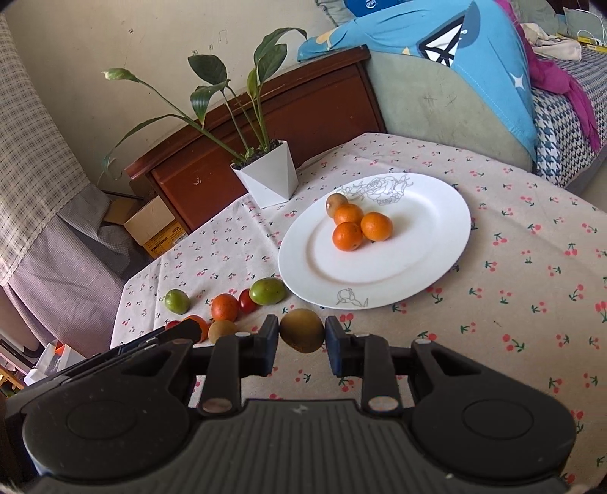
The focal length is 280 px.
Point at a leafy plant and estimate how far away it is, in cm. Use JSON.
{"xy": [216, 72], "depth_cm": 38.1}
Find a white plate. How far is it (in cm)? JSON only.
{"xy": [428, 213], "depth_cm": 26.8}
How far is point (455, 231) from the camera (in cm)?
22.4
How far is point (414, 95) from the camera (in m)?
0.398
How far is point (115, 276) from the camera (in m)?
0.526
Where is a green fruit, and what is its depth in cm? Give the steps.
Location: (266, 290)
Opposite edges: (248, 293), (285, 289)
Size in pixels = √((285 - 248)² + (293 - 289)²) = 37 px
Physical size ≈ 3.6 cm
Distance = focal length · physical size / size in pixels = 280 · 3.6 / 37 = 27.2 cm
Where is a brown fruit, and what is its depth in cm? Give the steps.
Location: (336, 199)
Opposite edges: (326, 211), (343, 195)
Size in pixels = √((343 - 326)² + (211 - 195)²) = 23 px
Physical size ≈ 2.7 cm
Distance = focal length · physical size / size in pixels = 280 · 2.7 / 23 = 32.9 cm
